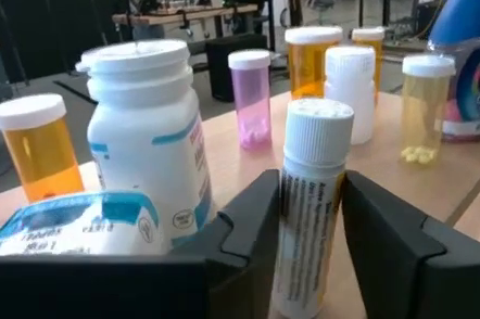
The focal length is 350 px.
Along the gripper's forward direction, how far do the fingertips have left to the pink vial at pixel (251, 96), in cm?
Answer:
approx. 12.3cm
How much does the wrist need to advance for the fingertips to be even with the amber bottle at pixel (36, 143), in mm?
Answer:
approx. 38mm
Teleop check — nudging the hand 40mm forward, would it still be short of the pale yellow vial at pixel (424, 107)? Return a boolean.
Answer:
true
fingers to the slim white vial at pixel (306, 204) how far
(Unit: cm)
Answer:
approx. 1.1cm
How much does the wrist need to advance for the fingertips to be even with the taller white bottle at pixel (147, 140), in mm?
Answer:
approx. 23mm
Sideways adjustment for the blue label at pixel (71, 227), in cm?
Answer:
left by 7.3cm
